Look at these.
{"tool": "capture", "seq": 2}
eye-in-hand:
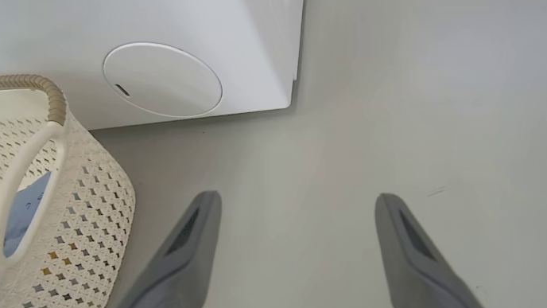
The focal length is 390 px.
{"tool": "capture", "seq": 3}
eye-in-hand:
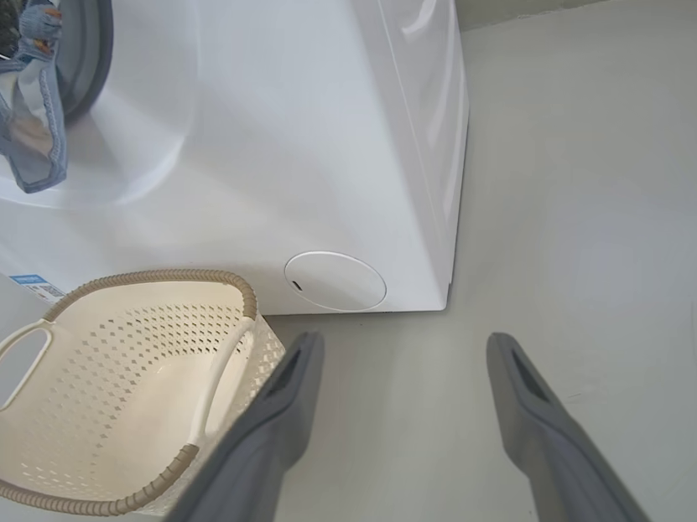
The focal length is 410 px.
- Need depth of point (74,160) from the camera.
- Along the camera's viewing axis, point (74,160) is 15.8 inches out.
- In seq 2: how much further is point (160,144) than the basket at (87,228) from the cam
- With the basket at (87,228) set to zero depth, point (160,144) sits at 4.7 inches.
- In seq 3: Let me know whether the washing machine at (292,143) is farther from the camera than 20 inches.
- No
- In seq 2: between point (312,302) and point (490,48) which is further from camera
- Comparing point (490,48) and point (312,302), the more distant object is point (490,48).
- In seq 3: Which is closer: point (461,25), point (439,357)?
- Between point (461,25) and point (439,357), the lens is nearest to point (439,357).
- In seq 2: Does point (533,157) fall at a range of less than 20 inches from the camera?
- Yes
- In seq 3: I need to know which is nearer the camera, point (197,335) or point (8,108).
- Looking at point (197,335) and point (8,108), the camera sits closer to point (8,108).
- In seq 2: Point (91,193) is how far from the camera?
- The distance between the lens and point (91,193) is 12.9 inches.
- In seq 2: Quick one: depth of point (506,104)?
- The depth of point (506,104) is 13.2 inches.
